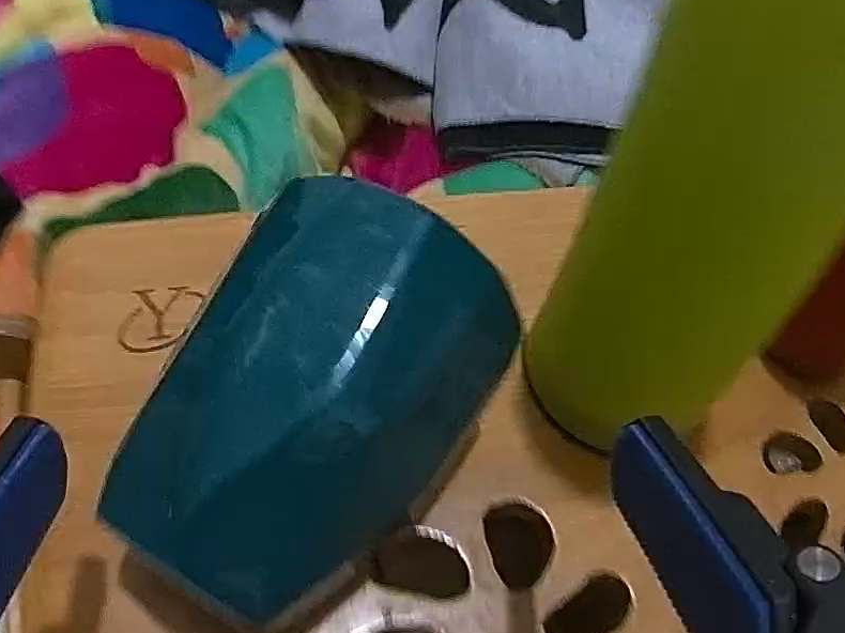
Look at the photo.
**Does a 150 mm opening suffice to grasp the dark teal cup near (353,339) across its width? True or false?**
True

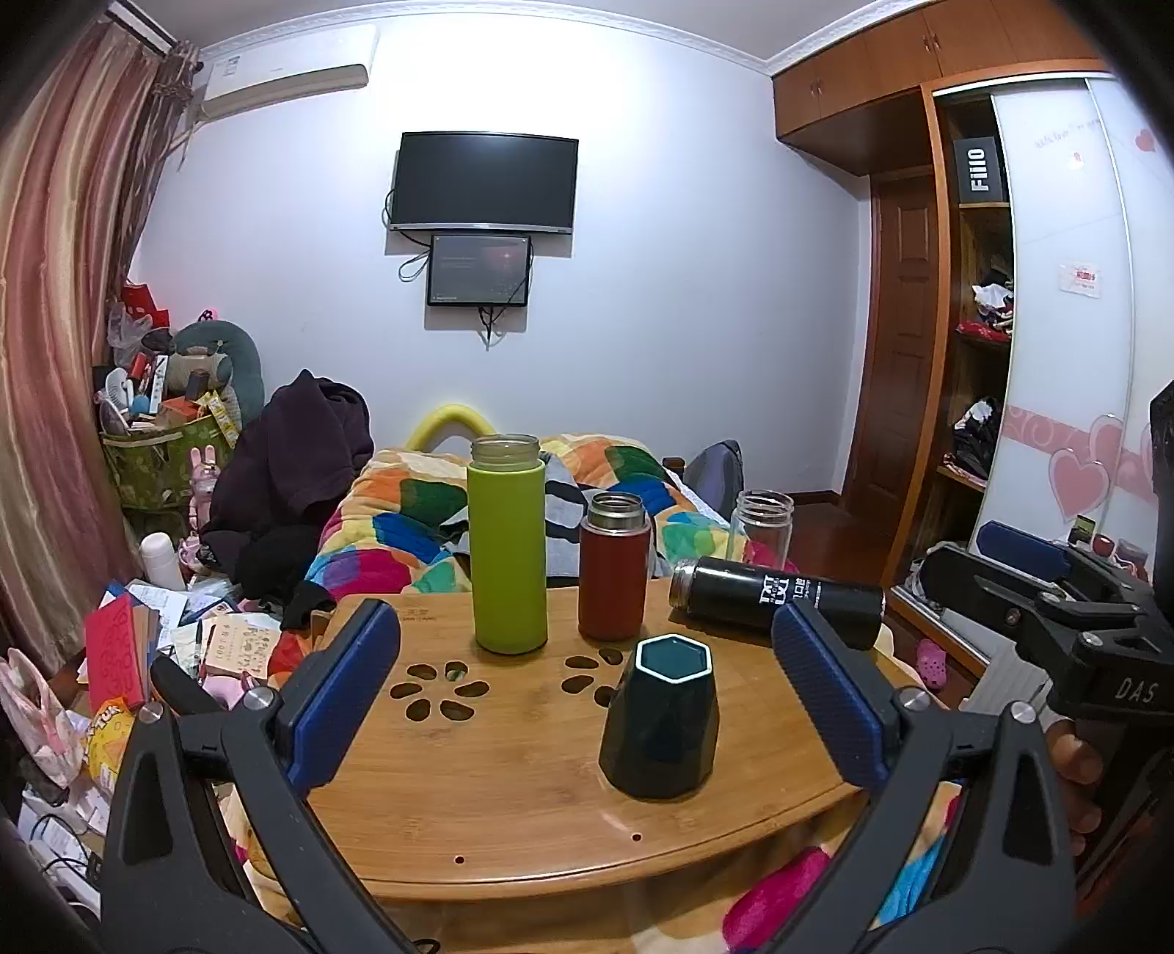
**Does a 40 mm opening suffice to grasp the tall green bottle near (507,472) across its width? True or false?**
False

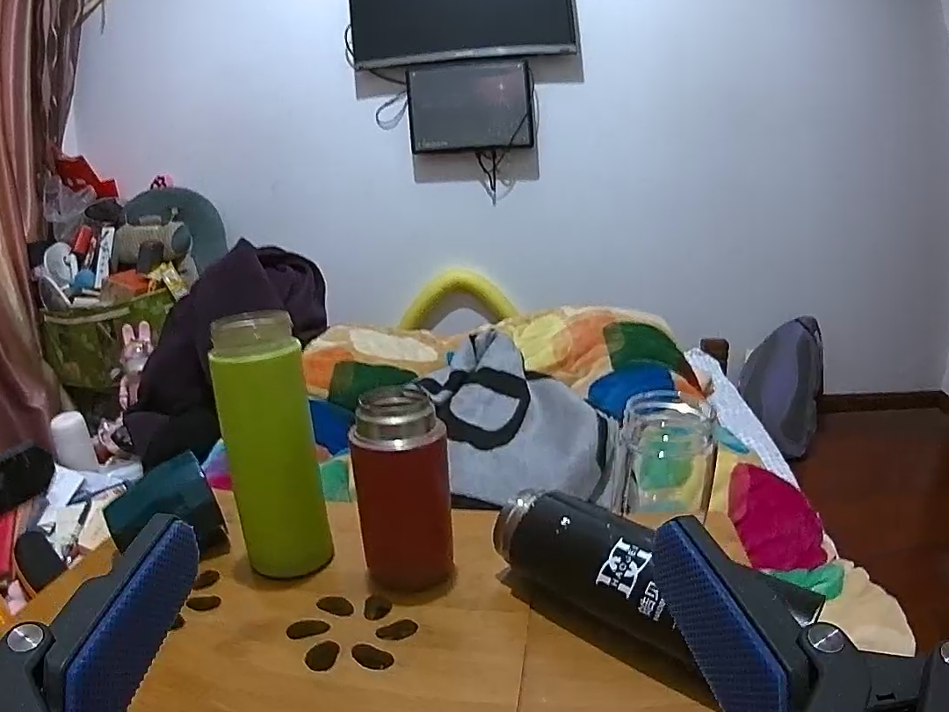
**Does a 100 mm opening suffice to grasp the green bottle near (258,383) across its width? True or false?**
True

